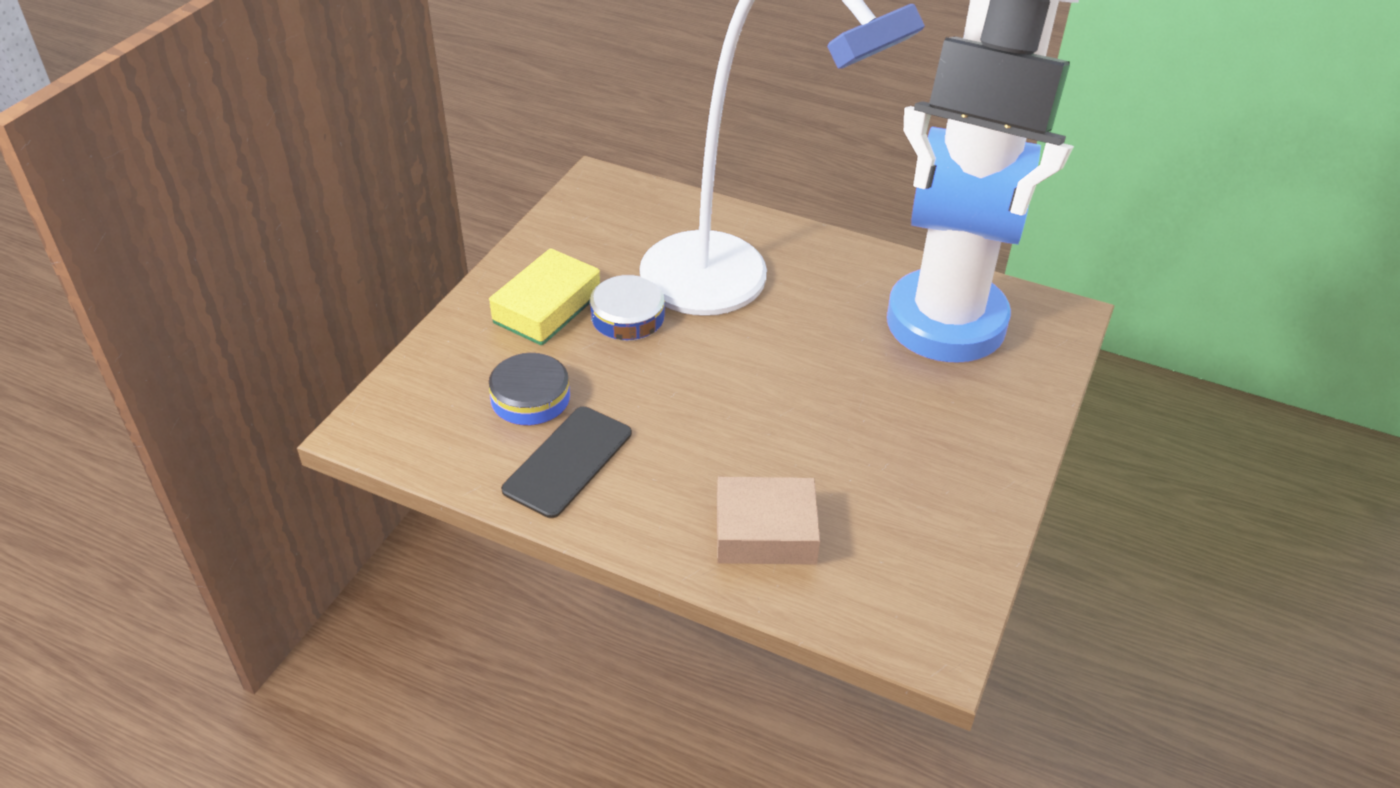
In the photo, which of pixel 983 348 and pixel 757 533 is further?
pixel 983 348

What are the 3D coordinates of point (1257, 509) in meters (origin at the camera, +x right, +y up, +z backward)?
(0.944, -0.196, -2.037)

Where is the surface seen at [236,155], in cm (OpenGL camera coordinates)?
(-52.9, 27.2, -137.3)

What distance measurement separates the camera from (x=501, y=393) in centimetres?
126.5

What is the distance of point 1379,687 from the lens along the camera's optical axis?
1.789m

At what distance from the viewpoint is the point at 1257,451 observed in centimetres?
213.4

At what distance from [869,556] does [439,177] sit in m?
0.950

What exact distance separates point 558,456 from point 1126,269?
4.432ft

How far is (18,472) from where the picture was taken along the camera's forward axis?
2.048m

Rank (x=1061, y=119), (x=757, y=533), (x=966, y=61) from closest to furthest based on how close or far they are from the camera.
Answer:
(x=966, y=61) → (x=757, y=533) → (x=1061, y=119)

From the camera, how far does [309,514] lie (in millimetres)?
1734

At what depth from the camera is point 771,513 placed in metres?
1.150

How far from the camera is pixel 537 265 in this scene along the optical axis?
141.6 centimetres

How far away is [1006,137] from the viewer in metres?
1.195

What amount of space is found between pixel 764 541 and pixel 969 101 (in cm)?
44.5

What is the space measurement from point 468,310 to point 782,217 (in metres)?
0.426

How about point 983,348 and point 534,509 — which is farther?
point 983,348
